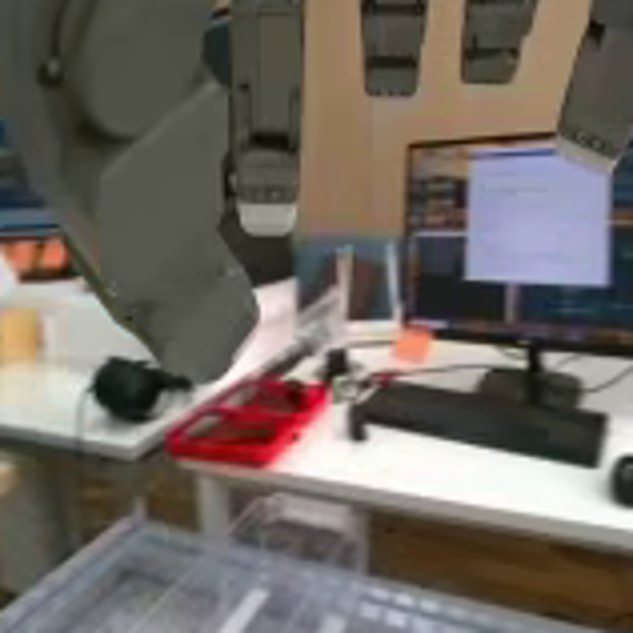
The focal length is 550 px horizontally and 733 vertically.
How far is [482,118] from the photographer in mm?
2640

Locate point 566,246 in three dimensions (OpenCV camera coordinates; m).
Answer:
(0.470, -0.099, 0.990)

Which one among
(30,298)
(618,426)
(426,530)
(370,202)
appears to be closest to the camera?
(618,426)

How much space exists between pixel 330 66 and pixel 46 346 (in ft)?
6.43

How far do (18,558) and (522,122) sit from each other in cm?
242.9

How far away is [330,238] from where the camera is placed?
287.2 centimetres

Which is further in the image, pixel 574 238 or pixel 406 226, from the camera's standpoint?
pixel 406 226

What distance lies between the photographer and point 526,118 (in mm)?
2548

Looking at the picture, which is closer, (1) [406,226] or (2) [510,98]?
(1) [406,226]

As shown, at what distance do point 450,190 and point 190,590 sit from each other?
32.51 inches

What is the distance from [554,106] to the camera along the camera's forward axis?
8.146ft

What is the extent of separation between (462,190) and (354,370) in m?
0.38

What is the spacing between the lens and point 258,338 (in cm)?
139.1

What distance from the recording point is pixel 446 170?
112.4 centimetres

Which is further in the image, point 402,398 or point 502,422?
point 402,398

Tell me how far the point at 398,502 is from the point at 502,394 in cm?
35.1

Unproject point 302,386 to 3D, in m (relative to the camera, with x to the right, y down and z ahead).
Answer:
(-0.026, 0.105, 1.116)

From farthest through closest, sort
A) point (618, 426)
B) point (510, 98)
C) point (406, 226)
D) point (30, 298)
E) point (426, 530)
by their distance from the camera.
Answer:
point (510, 98)
point (426, 530)
point (30, 298)
point (406, 226)
point (618, 426)

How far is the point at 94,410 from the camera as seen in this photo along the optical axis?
116.9 cm

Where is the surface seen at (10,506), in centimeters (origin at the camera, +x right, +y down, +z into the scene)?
(-94.8, 44.3, 180.9)

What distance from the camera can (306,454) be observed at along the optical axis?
0.92 meters

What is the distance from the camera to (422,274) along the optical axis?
115.9 centimetres

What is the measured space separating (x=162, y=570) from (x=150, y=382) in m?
0.56
